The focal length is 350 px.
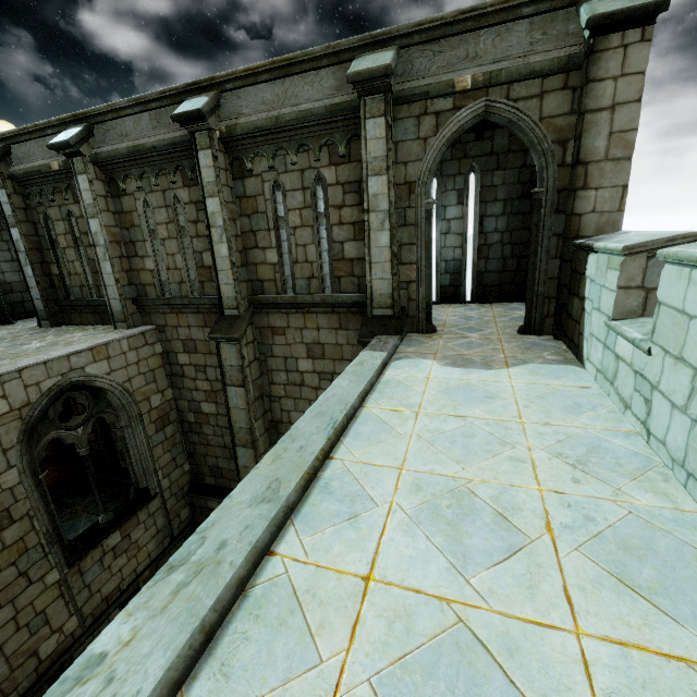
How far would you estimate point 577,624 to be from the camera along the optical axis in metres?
1.75

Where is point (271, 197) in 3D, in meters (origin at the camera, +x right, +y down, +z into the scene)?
(-1.67, -3.28, 7.58)

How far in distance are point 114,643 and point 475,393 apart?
3879 millimetres

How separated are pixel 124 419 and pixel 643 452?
1039cm

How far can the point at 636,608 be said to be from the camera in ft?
5.92

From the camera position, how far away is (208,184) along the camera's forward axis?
297 inches

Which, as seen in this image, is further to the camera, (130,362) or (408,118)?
(130,362)

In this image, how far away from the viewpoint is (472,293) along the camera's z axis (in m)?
9.75

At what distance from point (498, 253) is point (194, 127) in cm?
770

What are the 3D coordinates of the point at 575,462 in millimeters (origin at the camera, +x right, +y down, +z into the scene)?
(1920, 962, 2947)

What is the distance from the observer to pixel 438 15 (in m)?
5.56

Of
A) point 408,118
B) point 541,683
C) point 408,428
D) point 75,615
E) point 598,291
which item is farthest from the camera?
point 75,615

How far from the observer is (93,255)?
9750mm

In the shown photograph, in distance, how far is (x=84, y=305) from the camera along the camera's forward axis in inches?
403

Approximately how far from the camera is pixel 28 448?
698 centimetres

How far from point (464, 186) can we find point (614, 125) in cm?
420

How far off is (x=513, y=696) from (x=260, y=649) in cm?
117

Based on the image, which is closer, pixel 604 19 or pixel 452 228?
pixel 604 19

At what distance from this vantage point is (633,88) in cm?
484

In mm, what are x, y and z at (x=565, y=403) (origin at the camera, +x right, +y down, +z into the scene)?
(2452, 621, 3934)

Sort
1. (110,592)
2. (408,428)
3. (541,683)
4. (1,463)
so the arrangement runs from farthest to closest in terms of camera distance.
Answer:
(110,592) > (1,463) > (408,428) > (541,683)

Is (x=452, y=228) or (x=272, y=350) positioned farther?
(x=452, y=228)

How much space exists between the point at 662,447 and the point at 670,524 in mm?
856
